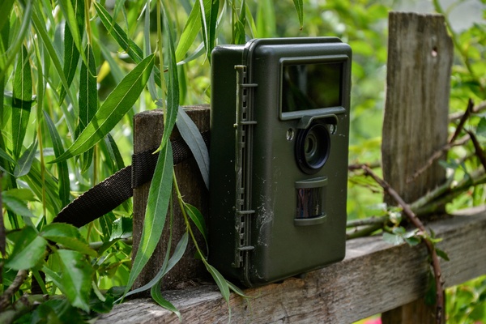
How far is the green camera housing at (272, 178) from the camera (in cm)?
69.6
